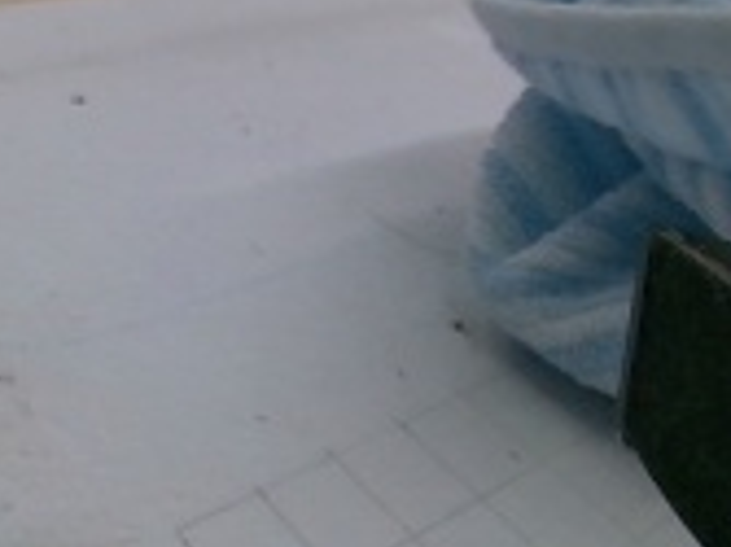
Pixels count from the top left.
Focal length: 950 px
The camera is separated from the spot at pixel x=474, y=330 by 25.2 centimeters.
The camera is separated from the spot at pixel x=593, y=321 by 21.9 centimeters.
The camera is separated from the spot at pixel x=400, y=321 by 24.8 centimeters.
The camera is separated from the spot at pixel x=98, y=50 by 35.2 centimeters.
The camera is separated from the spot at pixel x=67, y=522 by 17.4 centimeters.
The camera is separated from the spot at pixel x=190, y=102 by 33.1 centimeters.
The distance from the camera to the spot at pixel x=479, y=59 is 41.4 centimeters.
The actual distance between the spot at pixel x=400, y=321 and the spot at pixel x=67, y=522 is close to 10.4 centimeters.
